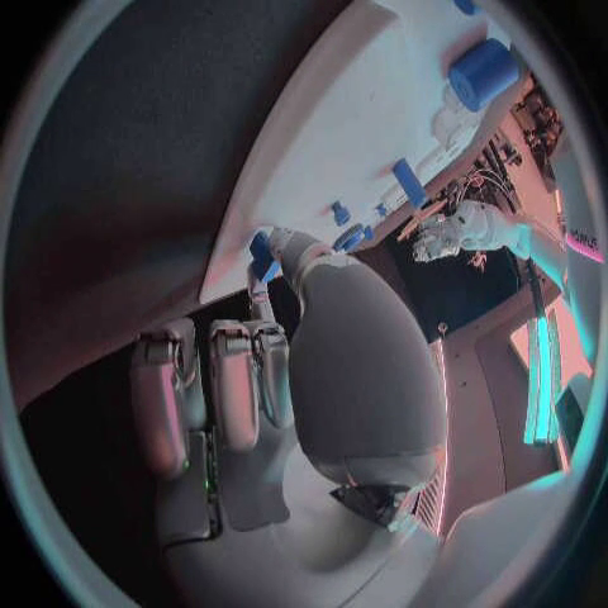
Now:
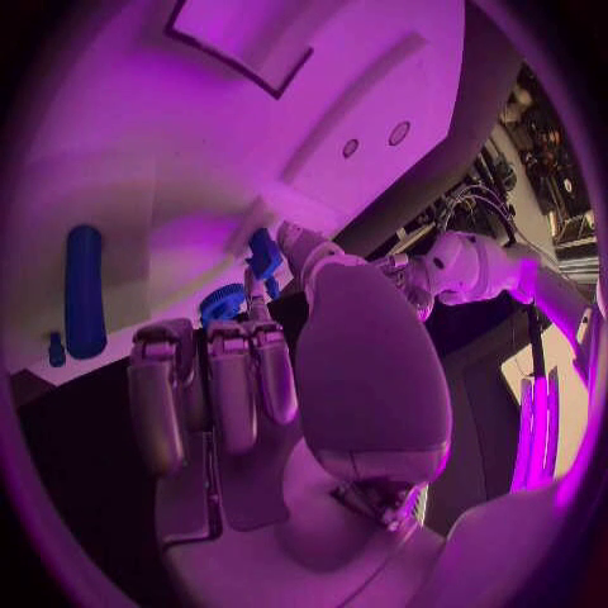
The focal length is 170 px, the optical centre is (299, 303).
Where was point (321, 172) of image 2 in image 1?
[427, 167]
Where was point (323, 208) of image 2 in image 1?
hidden
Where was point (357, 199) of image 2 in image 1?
[425, 180]
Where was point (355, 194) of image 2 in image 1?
[426, 177]
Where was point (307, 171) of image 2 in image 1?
[425, 167]
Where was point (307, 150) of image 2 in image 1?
[428, 158]
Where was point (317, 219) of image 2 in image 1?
hidden
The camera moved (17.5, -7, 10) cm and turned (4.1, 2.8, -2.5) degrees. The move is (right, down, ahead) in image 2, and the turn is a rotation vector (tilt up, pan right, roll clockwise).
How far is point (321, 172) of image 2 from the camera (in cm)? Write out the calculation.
In image 1: (427, 167)
Lens distortion: too large to triangulate
Estimated depth ~ 10.3 cm
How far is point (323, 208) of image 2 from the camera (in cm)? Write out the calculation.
In image 1: hidden, so can't triangulate
Estimated depth ~ 15.2 cm
